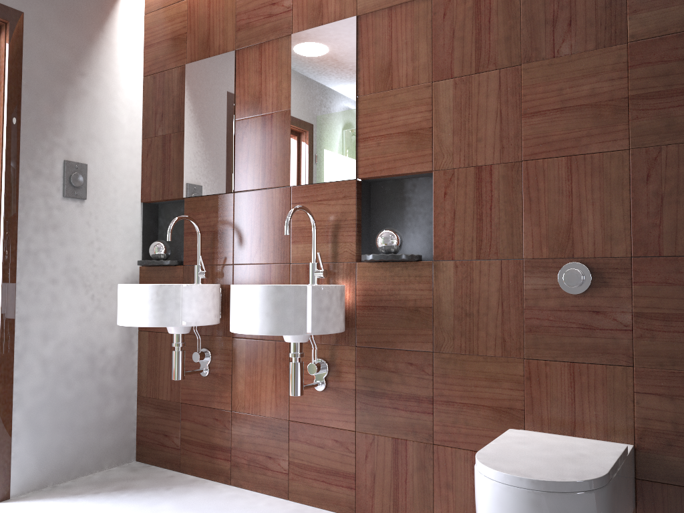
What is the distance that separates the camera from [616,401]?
1737 mm

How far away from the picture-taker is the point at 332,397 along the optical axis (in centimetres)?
228

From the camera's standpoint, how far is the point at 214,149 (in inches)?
105

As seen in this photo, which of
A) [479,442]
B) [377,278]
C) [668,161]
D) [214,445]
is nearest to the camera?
[668,161]

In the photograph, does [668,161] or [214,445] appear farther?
[214,445]

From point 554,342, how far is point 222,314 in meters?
1.42

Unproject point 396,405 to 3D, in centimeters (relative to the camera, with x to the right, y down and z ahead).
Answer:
(20, 53, 213)

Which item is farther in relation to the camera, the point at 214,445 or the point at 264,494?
the point at 214,445

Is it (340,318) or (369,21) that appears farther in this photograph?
(369,21)

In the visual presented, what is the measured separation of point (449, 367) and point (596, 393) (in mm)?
471

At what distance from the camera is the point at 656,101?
5.59 feet

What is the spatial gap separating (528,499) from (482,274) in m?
0.81

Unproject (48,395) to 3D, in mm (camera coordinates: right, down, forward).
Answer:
(-1254, 592, 2530)

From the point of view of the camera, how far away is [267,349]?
97.2 inches

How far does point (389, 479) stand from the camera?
7.01ft

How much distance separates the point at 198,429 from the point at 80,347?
64 cm

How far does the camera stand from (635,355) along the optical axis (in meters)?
1.71

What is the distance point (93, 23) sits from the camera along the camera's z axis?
2.75 meters

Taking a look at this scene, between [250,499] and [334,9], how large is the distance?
1.99 m

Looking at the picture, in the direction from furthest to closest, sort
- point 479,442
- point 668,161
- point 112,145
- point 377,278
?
point 112,145
point 377,278
point 479,442
point 668,161

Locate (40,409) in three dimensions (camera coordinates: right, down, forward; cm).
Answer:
(-127, 65, 250)

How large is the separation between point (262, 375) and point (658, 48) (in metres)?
1.83

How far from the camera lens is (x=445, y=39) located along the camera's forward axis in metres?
2.08
